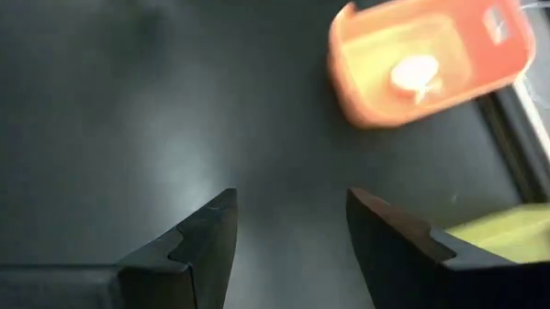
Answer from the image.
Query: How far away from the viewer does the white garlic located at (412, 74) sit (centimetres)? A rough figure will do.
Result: 27 cm
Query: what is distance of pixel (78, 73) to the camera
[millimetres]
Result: 286 mm
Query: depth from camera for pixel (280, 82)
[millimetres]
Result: 294 mm
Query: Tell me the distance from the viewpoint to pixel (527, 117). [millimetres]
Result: 281 mm
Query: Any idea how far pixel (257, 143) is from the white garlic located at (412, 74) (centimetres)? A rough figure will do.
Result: 16 cm
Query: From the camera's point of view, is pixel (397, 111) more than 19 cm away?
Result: yes
